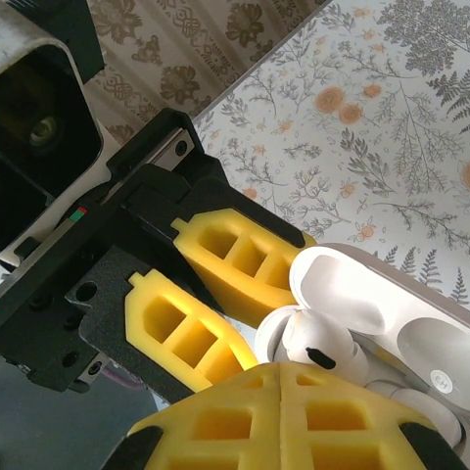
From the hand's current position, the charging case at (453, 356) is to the right.
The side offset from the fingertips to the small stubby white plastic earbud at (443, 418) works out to 4 cm right.
